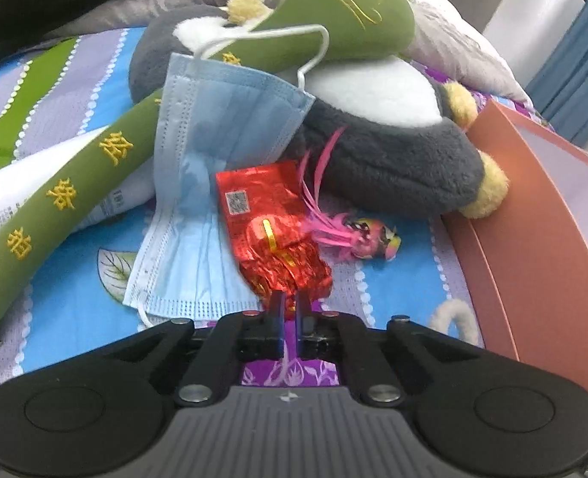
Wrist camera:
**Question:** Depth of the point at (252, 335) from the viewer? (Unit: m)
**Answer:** Somewhere near 0.096 m.

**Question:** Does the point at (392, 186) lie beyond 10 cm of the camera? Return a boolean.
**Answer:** True

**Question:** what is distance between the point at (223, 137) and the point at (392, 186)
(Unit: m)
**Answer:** I get 0.109 m.

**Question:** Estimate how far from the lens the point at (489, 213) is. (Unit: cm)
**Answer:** 22.2 cm or so.

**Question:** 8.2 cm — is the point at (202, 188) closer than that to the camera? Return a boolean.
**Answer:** False

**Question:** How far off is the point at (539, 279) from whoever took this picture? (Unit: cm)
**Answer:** About 18.1 cm from the camera.

